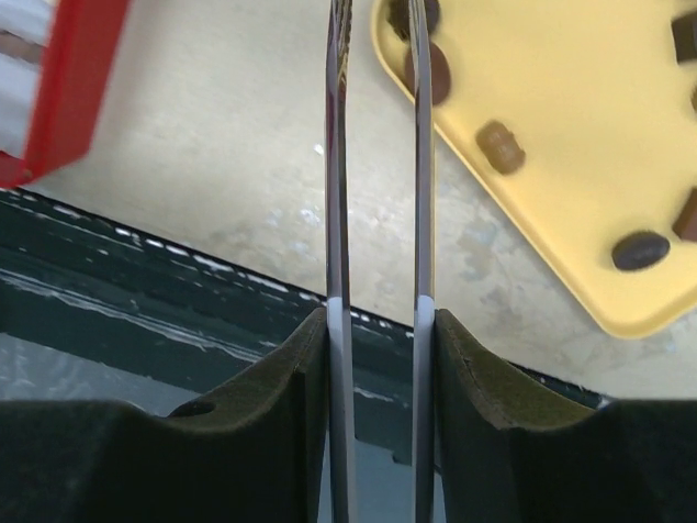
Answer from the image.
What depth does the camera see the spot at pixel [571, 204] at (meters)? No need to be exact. 0.31
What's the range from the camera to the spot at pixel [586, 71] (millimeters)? 274
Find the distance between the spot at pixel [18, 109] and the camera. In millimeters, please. 288
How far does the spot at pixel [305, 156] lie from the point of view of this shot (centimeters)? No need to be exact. 30
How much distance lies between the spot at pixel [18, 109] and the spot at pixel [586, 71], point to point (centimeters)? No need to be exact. 33
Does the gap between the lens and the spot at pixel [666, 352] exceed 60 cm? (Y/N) N.
